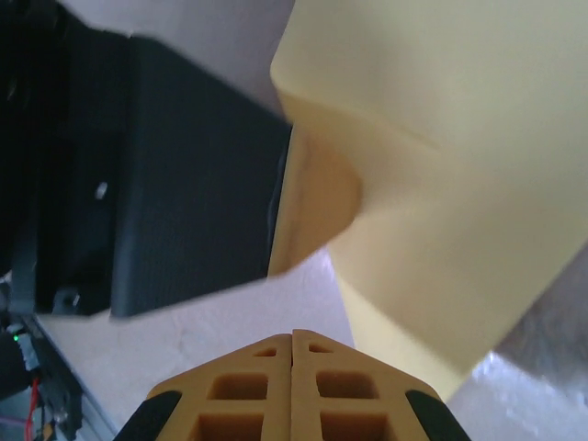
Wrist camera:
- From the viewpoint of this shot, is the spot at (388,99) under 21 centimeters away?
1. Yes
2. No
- 1. Yes
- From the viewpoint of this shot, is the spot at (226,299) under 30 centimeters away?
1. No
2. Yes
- 2. Yes
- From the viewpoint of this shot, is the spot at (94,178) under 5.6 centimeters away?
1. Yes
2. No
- 2. No
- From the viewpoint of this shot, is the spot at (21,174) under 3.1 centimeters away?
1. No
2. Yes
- 1. No
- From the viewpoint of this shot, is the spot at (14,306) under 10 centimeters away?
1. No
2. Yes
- 2. Yes
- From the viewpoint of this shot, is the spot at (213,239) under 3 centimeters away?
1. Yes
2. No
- 2. No
